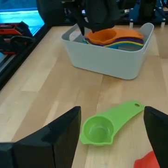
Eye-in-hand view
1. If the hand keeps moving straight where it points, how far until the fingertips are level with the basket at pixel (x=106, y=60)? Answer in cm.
23.0 centimetres forward.
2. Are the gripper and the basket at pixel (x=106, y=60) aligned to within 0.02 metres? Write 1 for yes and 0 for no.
1
